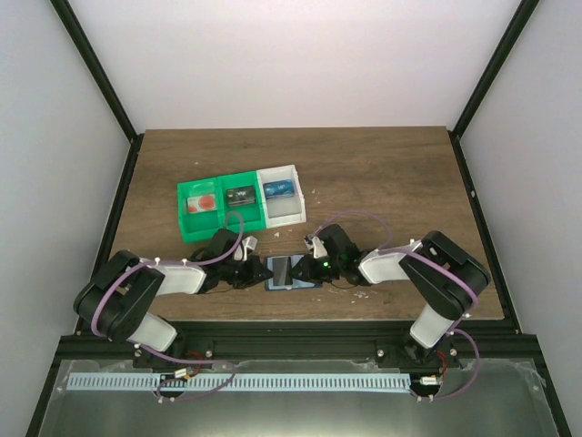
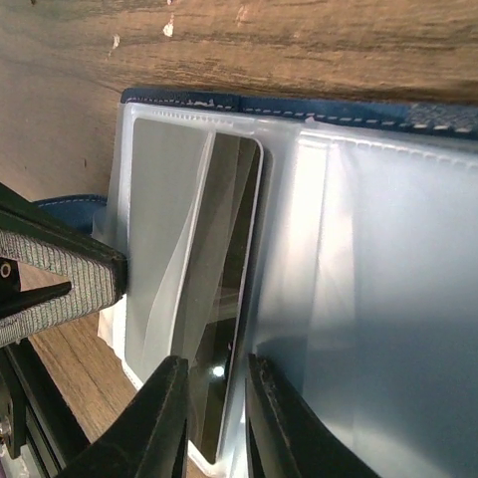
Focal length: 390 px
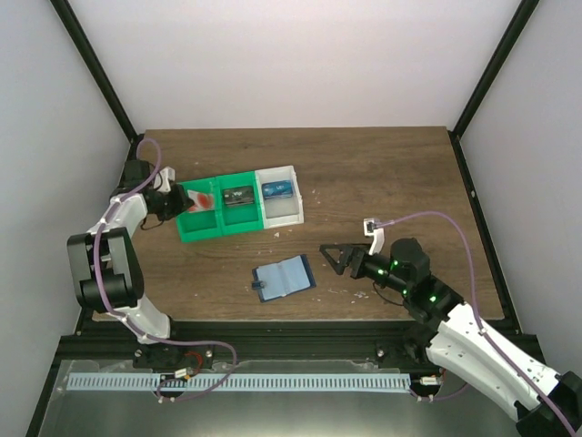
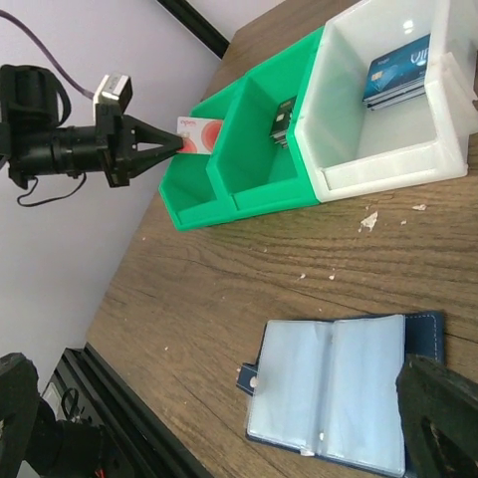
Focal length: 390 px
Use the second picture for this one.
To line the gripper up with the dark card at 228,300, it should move 0.3 centimetres to the right and 1.8 centimetres up.
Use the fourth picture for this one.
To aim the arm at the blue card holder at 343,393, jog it 8.9 centimetres to the right and 14.1 centimetres down.
